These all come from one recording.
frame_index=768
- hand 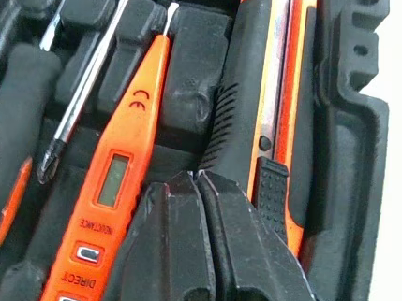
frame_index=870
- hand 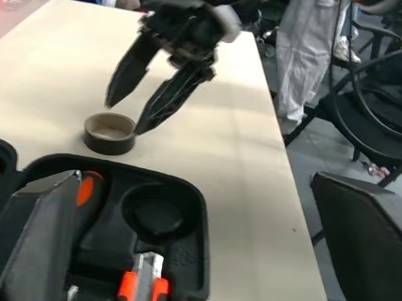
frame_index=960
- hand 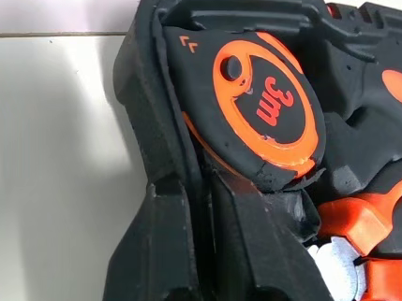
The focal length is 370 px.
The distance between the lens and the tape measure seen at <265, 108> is 112 mm.
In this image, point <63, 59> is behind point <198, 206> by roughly 32 mm.
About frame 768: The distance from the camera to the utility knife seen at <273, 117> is 121 mm.
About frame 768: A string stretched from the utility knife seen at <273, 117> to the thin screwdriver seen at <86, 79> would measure 63 mm.
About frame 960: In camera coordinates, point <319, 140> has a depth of 127 mm.
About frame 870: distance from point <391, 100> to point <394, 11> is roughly 1078 mm
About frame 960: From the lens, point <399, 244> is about 136 mm away.
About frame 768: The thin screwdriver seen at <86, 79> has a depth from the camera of 123 mm.
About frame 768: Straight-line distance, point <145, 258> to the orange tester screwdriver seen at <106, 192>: 48 mm.
